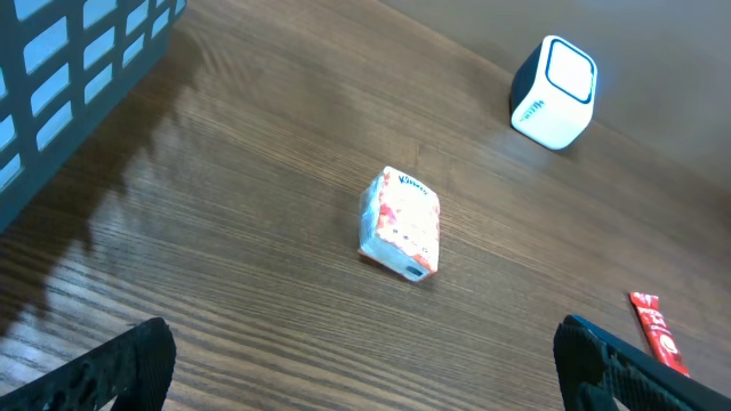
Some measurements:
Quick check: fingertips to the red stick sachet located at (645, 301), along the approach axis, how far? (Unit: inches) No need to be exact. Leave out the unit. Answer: 9
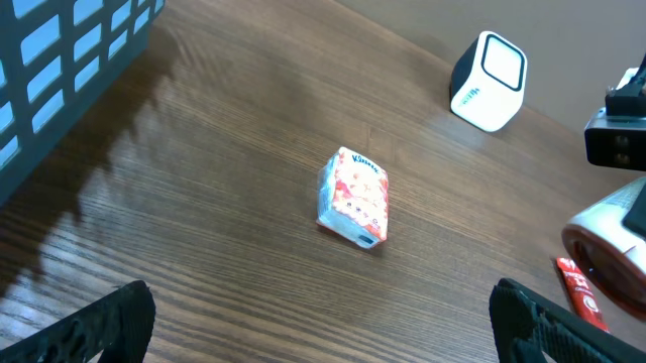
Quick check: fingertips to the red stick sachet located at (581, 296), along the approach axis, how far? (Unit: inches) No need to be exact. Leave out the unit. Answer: 7
